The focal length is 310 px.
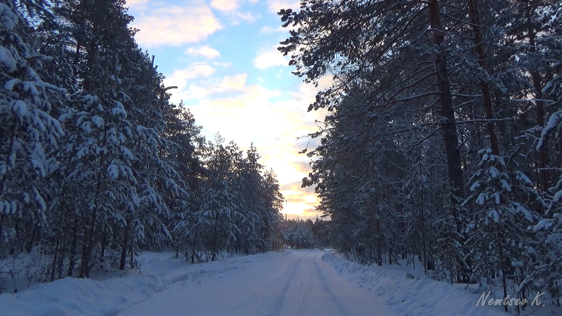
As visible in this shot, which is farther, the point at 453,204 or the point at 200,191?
the point at 200,191

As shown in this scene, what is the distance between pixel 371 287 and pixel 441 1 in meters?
11.3

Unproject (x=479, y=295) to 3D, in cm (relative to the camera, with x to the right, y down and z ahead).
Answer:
(464, 322, 723)

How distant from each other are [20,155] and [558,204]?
12.8 meters

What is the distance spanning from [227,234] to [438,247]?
1727 centimetres

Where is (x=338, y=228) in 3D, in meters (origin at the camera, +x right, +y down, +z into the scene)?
(5.82, 7.10, 31.39)

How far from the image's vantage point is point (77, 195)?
1106 centimetres

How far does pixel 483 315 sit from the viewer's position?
626 cm

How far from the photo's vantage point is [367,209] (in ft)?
69.5

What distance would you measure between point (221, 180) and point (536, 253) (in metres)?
21.9

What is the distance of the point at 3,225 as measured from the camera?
840 cm

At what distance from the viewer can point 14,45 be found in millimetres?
8492

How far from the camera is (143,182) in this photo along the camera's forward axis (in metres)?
15.2

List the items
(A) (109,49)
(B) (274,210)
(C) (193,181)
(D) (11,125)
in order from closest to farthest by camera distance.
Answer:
(D) (11,125) → (A) (109,49) → (C) (193,181) → (B) (274,210)

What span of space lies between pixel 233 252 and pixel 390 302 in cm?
3835

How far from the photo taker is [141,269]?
1625cm

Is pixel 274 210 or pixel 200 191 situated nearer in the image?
pixel 200 191

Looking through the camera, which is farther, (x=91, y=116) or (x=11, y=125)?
(x=91, y=116)

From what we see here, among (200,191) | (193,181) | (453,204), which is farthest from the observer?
(193,181)

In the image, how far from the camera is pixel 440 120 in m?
10.1

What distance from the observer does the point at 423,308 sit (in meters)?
8.03

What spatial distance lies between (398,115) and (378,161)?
34.7 feet

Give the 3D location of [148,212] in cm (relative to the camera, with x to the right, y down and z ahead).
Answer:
(-644, 266, 1499)
